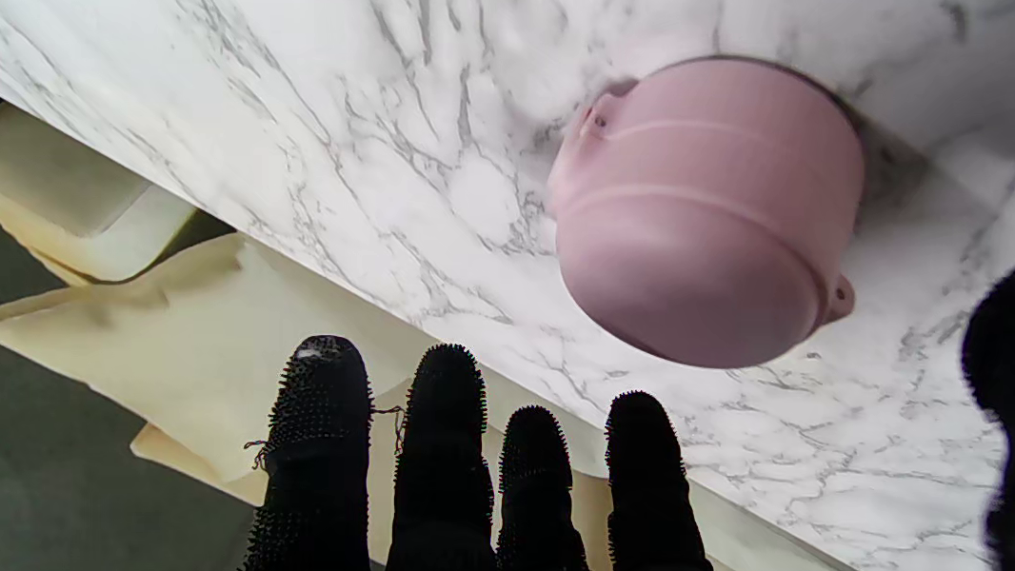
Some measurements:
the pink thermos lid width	6.4 cm
